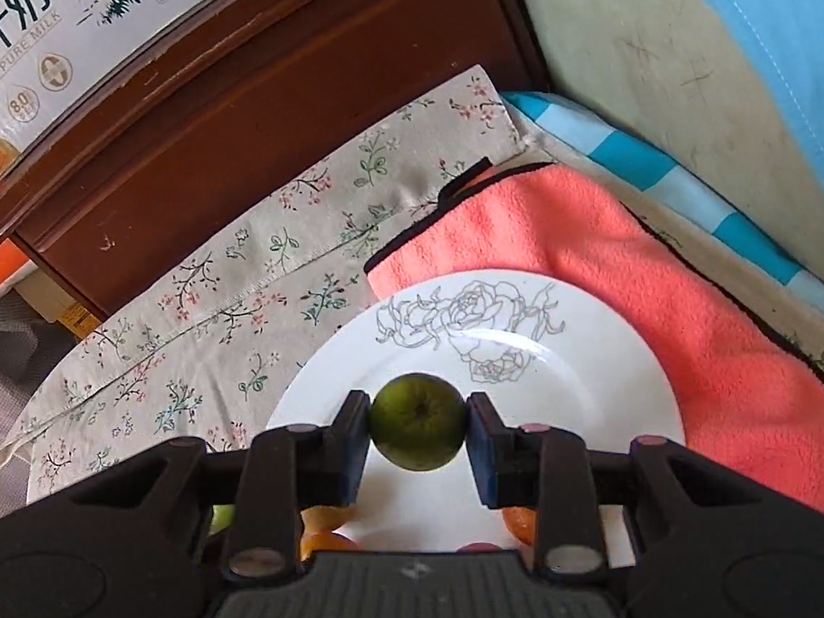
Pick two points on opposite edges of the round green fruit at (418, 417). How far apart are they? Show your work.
Actual size ≈ 2.6 cm
Endpoints: (418, 373), (418, 471)
Apparent size = 471 - 373 = 98 px
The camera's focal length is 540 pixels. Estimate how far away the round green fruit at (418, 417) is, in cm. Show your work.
Depth = focal length · actual size / apparent size = 540 · 2.6 / 98 = 14.3 cm
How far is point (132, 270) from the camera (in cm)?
42.0
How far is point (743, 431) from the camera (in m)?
0.154
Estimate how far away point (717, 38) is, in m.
0.196
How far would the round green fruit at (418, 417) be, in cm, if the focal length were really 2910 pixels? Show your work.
Depth = focal length · actual size / apparent size = 2910 · 2.6 / 98 = 77.2 cm
